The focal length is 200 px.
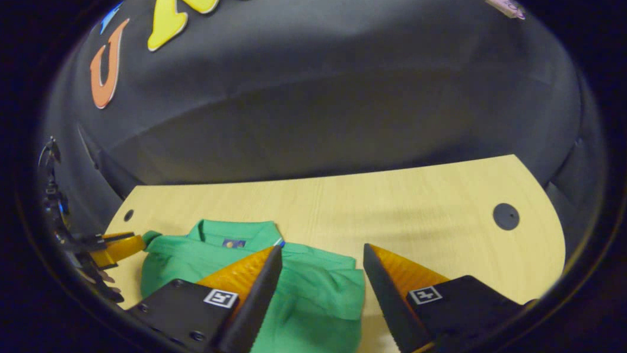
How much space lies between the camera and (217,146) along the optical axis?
0.307 metres

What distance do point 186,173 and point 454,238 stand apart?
523 millimetres

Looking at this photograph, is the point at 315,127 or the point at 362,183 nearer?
the point at 315,127

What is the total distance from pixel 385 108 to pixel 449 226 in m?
0.201

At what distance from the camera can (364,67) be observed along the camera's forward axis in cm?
18.6

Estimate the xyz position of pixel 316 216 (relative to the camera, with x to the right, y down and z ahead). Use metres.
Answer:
(0.004, 0.065, 0.268)

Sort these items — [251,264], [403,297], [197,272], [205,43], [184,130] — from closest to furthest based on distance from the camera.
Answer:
1. [403,297]
2. [251,264]
3. [205,43]
4. [197,272]
5. [184,130]

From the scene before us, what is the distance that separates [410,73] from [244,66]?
0.709 ft

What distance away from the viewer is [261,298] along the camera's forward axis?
77mm

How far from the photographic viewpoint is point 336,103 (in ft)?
0.757

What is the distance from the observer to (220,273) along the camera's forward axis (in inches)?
3.49

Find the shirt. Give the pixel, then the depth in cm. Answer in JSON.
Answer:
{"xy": [299, 298], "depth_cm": 17.0}

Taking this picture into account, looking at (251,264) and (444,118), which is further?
(444,118)

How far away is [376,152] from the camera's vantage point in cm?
28.7

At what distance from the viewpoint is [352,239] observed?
0.225m

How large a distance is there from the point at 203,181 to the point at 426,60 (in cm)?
48.8

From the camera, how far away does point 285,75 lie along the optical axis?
0.206 metres

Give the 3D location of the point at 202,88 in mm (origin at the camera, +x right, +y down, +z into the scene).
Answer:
(-171, -149, 222)
